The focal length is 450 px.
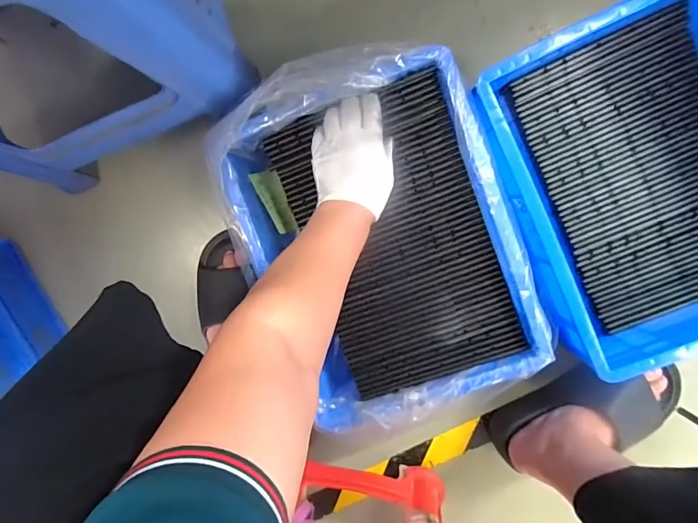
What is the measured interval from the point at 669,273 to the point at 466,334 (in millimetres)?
297

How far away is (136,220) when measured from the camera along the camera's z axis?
687 millimetres

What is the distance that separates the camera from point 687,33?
1.983ft

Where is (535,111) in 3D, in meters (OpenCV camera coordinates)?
(0.243, -0.198, 0.613)

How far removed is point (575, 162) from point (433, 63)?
244 mm

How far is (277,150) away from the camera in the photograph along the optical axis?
0.564m

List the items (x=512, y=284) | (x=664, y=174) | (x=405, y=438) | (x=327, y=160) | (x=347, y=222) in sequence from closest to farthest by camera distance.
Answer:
(x=347, y=222) < (x=327, y=160) < (x=512, y=284) < (x=664, y=174) < (x=405, y=438)

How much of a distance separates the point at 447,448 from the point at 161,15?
0.679 meters

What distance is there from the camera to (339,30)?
61.9 centimetres

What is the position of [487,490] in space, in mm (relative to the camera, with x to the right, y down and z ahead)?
(215, 361, 724)

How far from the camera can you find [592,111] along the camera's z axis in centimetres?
61.5

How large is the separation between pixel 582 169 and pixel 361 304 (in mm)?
347

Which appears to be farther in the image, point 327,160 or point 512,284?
point 512,284

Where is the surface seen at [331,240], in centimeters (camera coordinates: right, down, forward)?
(-1.7, -2.0, 41.6)

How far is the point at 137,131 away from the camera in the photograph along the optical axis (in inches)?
21.14

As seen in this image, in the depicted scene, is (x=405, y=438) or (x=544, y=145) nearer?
(x=544, y=145)

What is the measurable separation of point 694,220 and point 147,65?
0.710 m

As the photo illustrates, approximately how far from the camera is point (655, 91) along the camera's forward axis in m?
0.611

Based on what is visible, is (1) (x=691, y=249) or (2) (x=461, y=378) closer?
(2) (x=461, y=378)

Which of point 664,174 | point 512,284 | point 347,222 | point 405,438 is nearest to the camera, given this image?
point 347,222

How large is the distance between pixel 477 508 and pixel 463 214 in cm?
48.1

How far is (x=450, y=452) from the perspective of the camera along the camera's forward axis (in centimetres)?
70.5

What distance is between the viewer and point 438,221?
57.7cm
